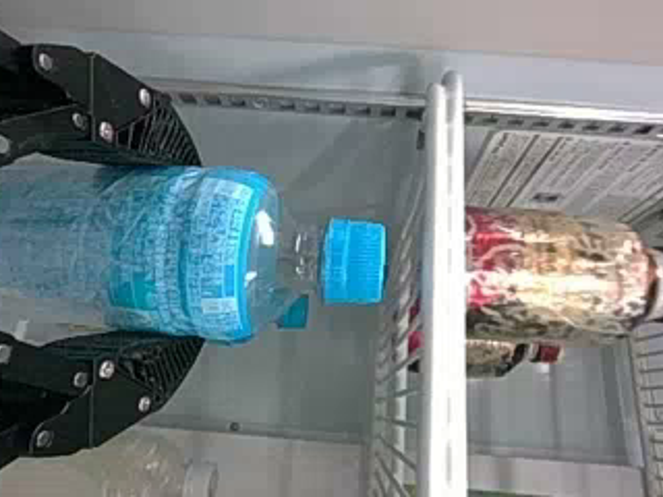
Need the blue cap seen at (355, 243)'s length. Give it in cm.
3.1 cm.
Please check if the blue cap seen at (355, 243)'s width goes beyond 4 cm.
No.
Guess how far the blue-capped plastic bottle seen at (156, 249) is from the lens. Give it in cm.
14.8 cm.
